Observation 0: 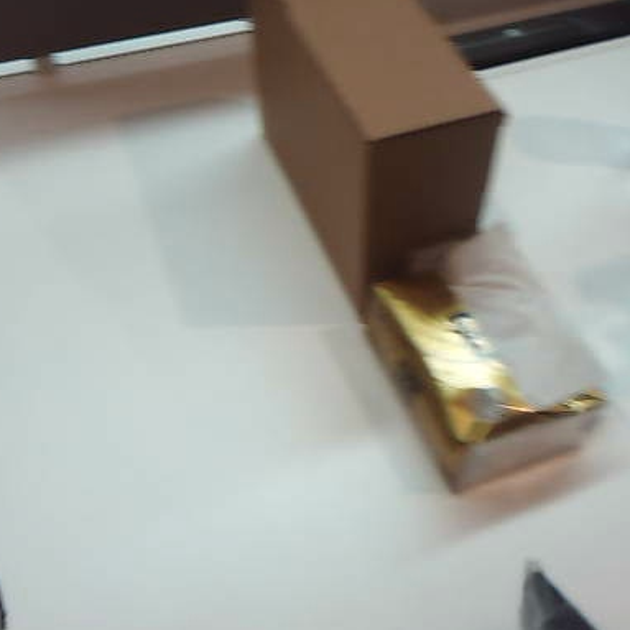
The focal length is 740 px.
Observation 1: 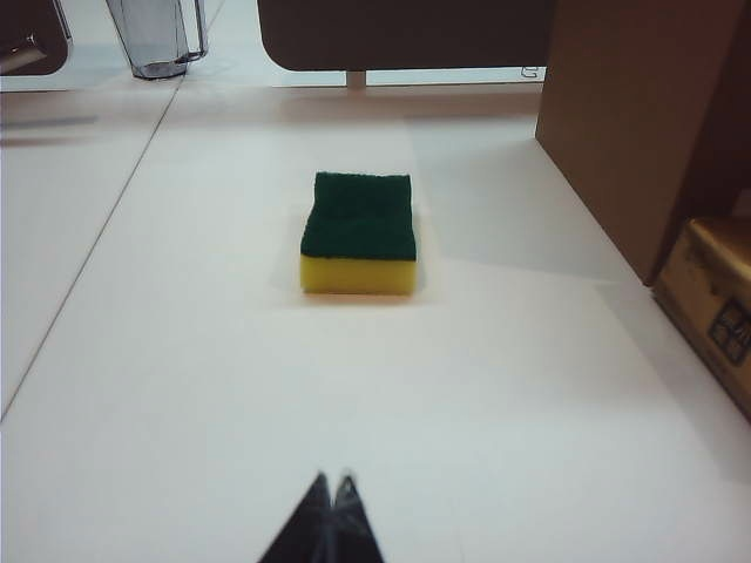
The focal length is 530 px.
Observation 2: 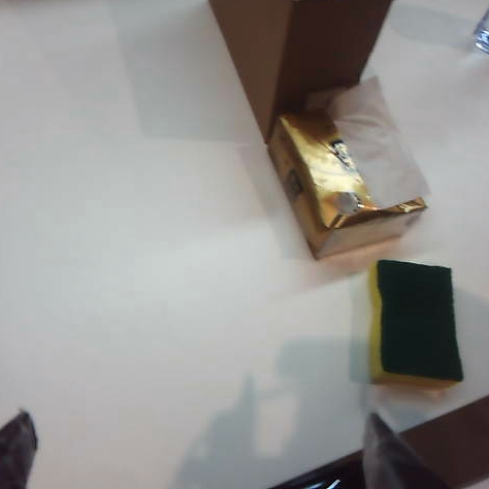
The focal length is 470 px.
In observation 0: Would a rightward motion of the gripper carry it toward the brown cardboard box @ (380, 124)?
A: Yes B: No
A: Yes
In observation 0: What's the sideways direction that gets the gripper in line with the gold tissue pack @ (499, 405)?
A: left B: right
B: right
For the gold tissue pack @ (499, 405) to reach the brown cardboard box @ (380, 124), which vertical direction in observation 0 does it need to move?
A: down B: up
B: up
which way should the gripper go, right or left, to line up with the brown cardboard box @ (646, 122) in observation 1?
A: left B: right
B: right
